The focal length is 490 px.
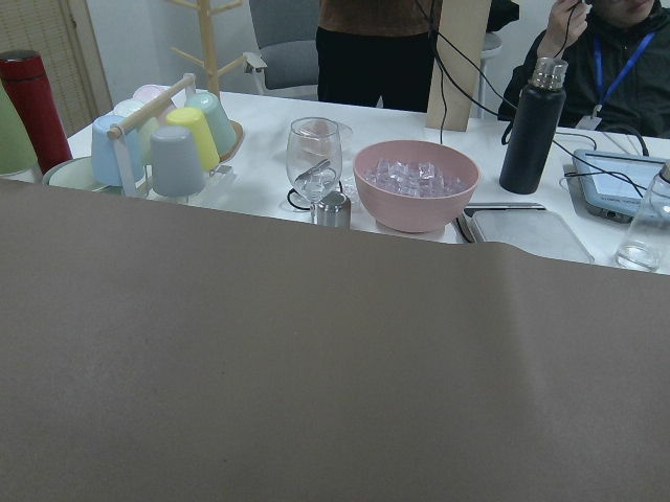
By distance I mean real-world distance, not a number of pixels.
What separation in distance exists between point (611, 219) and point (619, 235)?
4.7cm

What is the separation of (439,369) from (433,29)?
0.878m

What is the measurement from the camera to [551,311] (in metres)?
0.497

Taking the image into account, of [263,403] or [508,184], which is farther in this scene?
[508,184]

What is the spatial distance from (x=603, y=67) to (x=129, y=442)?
1.333m

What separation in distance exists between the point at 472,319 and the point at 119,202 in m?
0.461

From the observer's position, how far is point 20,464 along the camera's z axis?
34.8 centimetres

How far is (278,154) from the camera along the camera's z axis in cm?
100.2

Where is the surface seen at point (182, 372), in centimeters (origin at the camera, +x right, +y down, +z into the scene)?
(-13.2, 10.3, 42.0)

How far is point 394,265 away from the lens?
54.8cm

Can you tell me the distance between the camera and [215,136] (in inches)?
30.94

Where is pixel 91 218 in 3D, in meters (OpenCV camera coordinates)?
(-0.302, -0.044, 0.602)

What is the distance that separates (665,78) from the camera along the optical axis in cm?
117.2

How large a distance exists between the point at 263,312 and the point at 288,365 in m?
0.073

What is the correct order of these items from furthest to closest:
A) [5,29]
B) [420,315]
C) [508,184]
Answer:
[5,29] > [508,184] > [420,315]

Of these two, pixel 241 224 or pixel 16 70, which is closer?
pixel 241 224

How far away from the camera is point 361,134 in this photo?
1.076 metres

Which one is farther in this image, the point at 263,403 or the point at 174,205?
the point at 174,205

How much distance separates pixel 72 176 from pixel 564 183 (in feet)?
2.888

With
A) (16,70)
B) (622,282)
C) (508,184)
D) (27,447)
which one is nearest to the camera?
(27,447)

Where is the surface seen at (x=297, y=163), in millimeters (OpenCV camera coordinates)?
(-49, -116, 626)

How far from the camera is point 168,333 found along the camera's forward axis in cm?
45.6

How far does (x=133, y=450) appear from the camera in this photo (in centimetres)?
36.1
